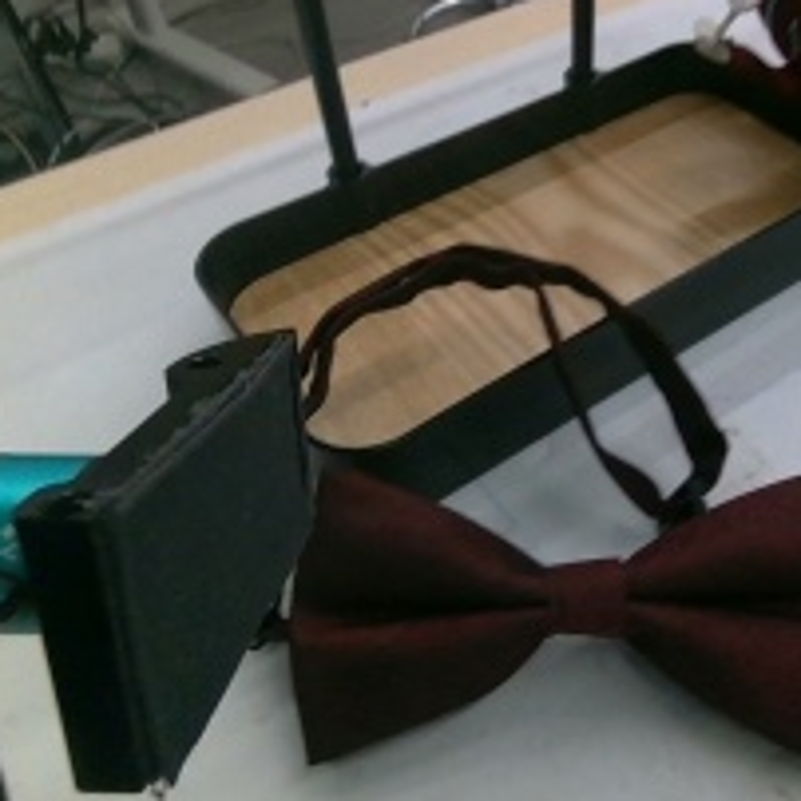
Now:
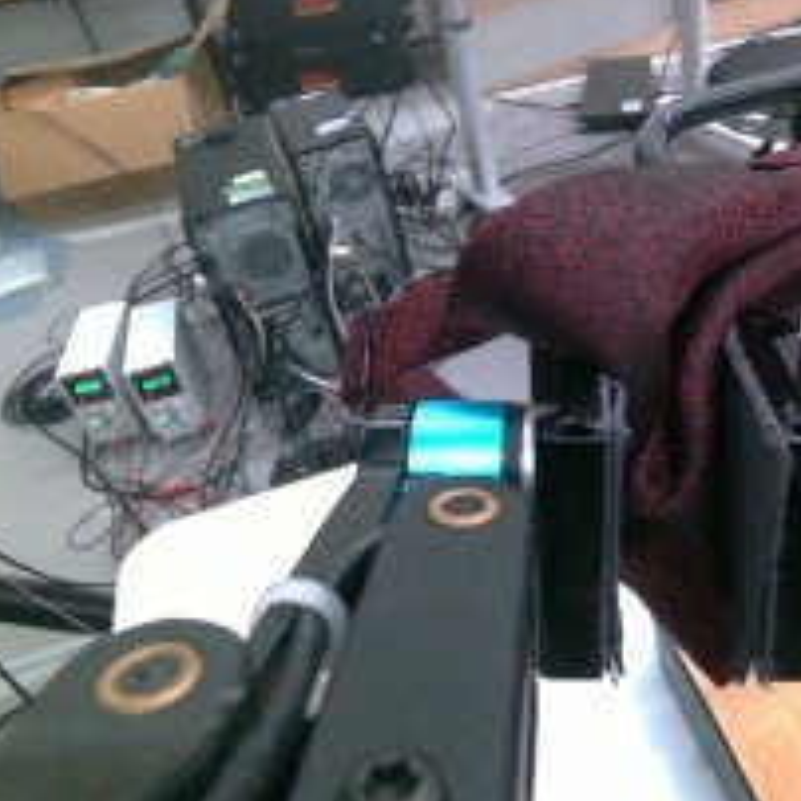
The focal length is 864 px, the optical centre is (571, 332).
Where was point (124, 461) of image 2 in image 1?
out of view
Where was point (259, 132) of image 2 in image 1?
out of view
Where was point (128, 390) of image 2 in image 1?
out of view
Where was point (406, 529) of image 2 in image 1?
on the gripper
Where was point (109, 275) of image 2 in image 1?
out of view
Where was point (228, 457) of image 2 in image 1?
out of view
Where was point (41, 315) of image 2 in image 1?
out of view
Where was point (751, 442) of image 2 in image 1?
on the gripper
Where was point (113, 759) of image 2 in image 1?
on the gripper
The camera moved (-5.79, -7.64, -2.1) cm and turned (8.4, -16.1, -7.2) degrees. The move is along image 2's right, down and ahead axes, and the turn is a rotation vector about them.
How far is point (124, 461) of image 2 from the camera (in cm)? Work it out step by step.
In image 1: out of view, so can't triangulate
Estimated depth ≈ 143.3 cm
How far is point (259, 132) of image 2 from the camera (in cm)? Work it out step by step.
In image 1: out of view, so can't triangulate
Estimated depth ≈ 153.7 cm
